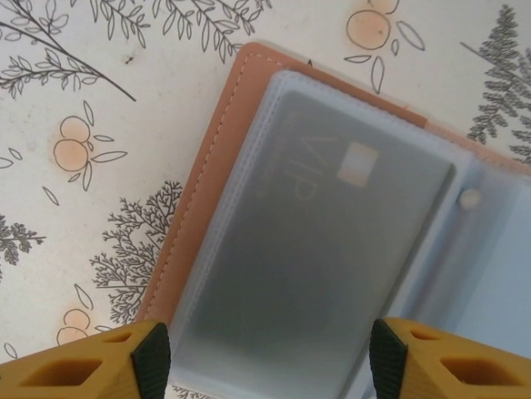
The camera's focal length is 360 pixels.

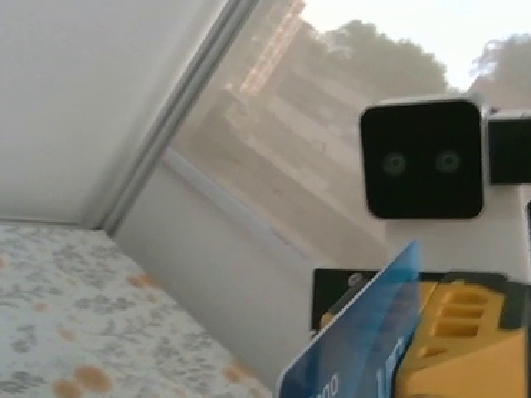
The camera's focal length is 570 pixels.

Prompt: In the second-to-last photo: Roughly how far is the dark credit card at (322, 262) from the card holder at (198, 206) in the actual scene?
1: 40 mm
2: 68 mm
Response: 1

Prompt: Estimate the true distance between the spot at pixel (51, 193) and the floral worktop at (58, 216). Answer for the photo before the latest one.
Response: 7 mm

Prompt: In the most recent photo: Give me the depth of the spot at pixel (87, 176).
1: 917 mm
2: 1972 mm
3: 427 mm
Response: 1

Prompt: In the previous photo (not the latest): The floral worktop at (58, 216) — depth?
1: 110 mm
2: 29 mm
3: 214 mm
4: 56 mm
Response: 1

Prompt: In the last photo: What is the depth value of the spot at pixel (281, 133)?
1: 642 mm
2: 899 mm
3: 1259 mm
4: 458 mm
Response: 2

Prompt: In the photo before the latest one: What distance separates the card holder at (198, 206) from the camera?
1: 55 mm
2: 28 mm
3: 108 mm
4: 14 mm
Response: 3

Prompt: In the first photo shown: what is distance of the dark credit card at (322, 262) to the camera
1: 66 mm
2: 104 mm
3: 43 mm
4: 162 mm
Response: 2

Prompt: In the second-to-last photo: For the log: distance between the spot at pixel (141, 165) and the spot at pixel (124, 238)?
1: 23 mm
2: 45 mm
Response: 1

